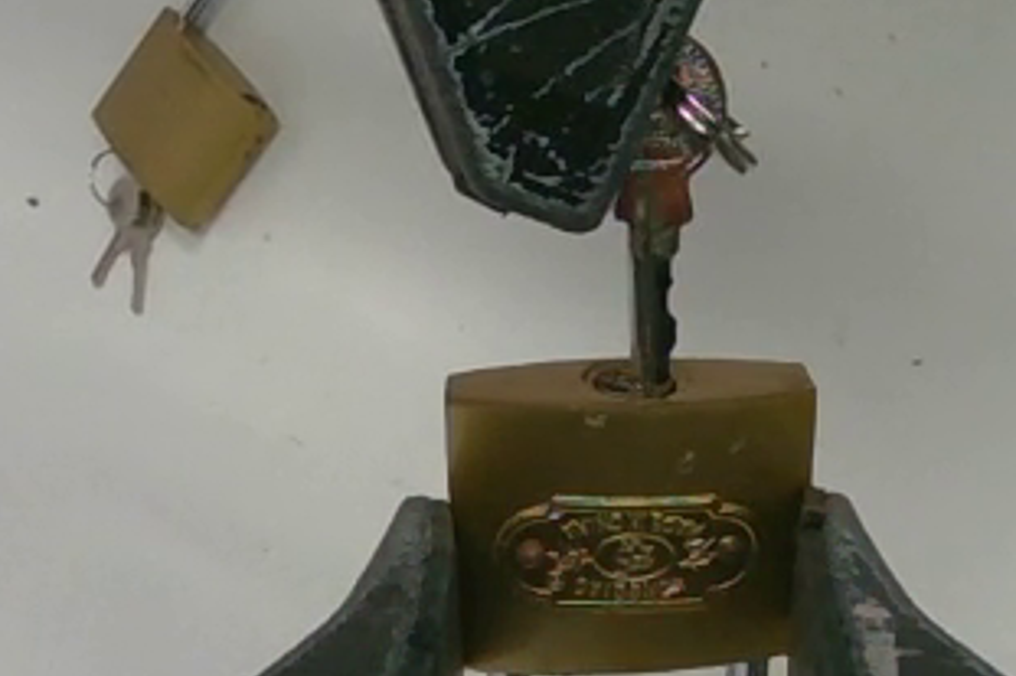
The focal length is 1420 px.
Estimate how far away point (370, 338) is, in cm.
46.6
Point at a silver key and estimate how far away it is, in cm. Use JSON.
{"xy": [132, 207], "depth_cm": 50.8}
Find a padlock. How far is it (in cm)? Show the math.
Pixel: (622, 491)
Edges: (632, 370), (632, 671)
Size in pixels = 671 - 370 = 301 px
Actual size: about 3.1 cm
Distance = focal length * actual size / size in pixels = 1420 * 3.1 / 301 = 14.6 cm
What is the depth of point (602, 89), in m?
0.121
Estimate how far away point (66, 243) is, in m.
0.535
